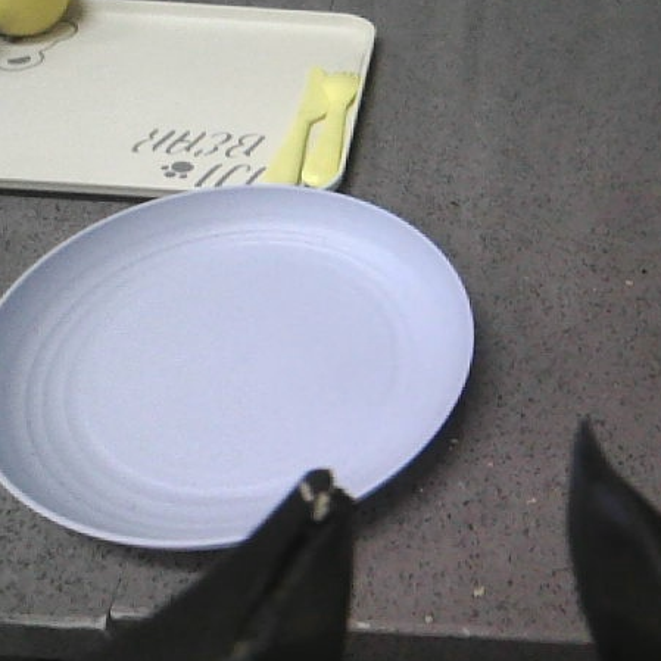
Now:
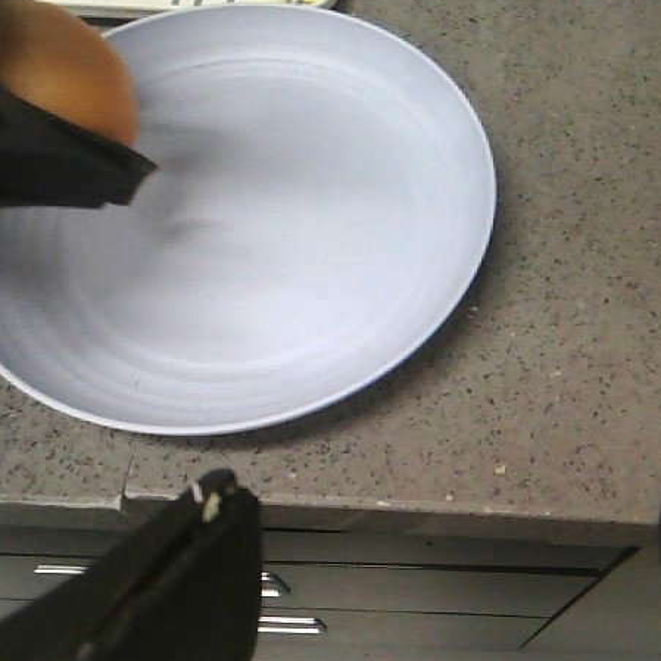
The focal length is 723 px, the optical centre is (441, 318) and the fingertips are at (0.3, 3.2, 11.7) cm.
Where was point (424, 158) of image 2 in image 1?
[411, 311]
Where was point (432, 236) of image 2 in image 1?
[415, 376]
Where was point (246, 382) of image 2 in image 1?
[234, 505]
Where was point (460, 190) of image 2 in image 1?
[441, 337]
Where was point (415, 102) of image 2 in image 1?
[404, 265]
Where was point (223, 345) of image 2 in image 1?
[214, 473]
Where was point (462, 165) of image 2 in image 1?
[444, 316]
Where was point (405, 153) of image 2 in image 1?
[393, 308]
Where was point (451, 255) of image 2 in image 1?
[432, 393]
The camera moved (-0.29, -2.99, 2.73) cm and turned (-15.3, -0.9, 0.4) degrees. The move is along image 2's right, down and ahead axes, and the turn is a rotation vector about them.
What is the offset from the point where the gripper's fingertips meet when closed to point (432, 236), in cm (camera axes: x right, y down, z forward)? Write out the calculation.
Same point in image 1: (415, 376)
Lens distortion: small
Without the rotation = (415, 376) rotated by (15.3, 0.9, -0.4) degrees = (426, 181)
Disparity in y = 181 - 236 = -55 px
Pixels from centre = 181 - 318 = -137 px
Depth = (focal length × move down - pixels from centre × move ahead) / disparity = (723 × (-2.99) - (-137) × 2.73) / (-55) = (-2161.77 - (-374.01)) / (-55) = -1787.76 / (-55) = 32.5 cm
Right of the camera = (x - centre x) × depth / focal length = (432 - 441) × 32.5 / 723 = -0.4 cm
Down from the camera = (y - centre y) × depth / focal length = (236 - 318) × 32.5 / 723 = -3.7 cm
From the fingertips = (right, down, depth) - fingertips = (-0.4, -3.7, 32.5) - (0.3, 3.2, 11.7) = (-0.7, -6.9, 20.8) cm
Between the fingers? no
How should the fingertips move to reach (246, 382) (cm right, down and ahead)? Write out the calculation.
Same point in image 1: (234, 505)
Lens distortion: small
Without the rotation = (234, 505) rotated by (15.3, 0.9, -0.4) degrees = (253, 309)
Disparity in y = 309 - 382 = -73 px
Pixels from centre = 309 - 318 = -9 px
Depth = (focal length × move down - pixels from centre × move ahead) / disparity = (723 × (-2.99) - (-9) × 2.73) / (-73) = (-2161.77 - (-24.57)) / (-73) = -2137.2 / (-73) = 29.3 cm
Right of the camera = (x - centre x) × depth / focal length = (246 - 441) × 29.3 / 723 = -7.9 cm
Down from the camera = (y - centre y) × depth / focal length = (382 - 318) × 29.3 / 723 = 2.6 cm
From the fingertips = (right, down, depth) - fingertips = (-7.9, 2.6, 29.3) - (0.3, 3.2, 11.7) = (-8.2, -0.6, 17.6) cm
Between the fingers? no
